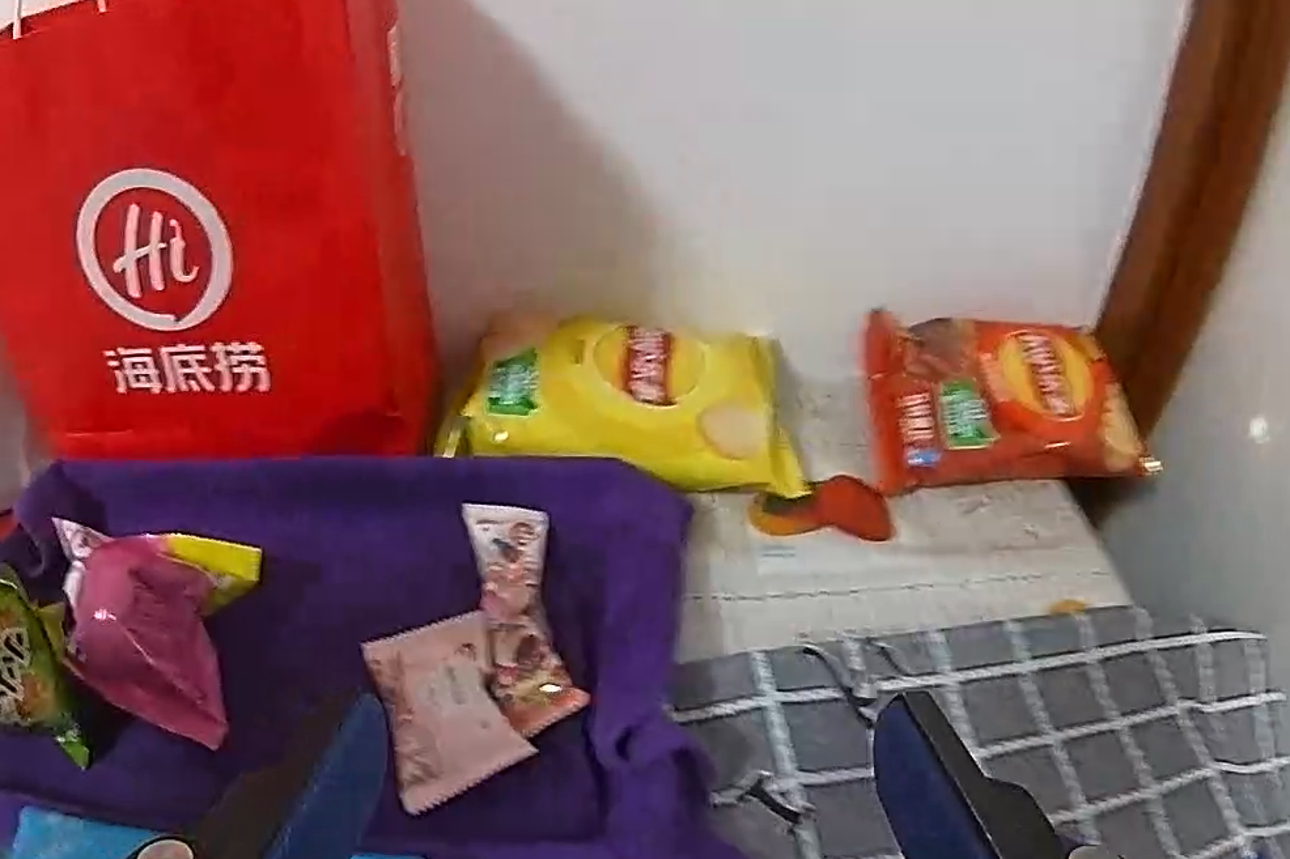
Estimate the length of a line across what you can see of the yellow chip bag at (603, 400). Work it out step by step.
Actual size ≈ 16.3 cm
Endpoints: (474, 386), (778, 419)
Size in the image = √((778 − 474)² + (419 − 386)²) = 306 px
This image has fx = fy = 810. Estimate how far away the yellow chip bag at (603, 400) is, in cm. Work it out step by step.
Distance from the camera = focal length × actual size ÷ size in the image = 810 × 16.3 ÷ 306 = 43.1 cm
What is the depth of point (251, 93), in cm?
26.2
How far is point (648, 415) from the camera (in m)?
0.416
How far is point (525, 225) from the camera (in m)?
0.436
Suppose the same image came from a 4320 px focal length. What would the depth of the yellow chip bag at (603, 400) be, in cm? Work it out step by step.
Distance from the camera = focal length × actual size ÷ size in the image = 4320 × 16.3 ÷ 306 = 230.1 cm
